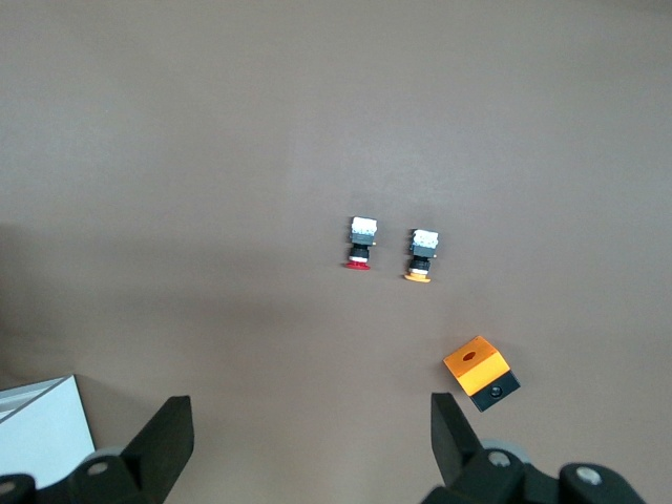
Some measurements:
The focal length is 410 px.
[request] Can you tell if pixel (282, 309) is more than 30 cm away from the camera?
[reply] Yes.
[request] distance from pixel (155, 30) to pixel (338, 427) (centimeters)?
[reply] ~66.5 cm.
[request] Estimate how far from the lens pixel (338, 427) is. Answer in centimeters.
[reply] ~66.1 cm.
[request] how far away is pixel (188, 211) from the camera in this shot
Answer in centimeters.
[reply] ~61.3 cm.
[request] Depth estimate for pixel (55, 47), please. Answer in centimeters.
[reply] ~58.1 cm.
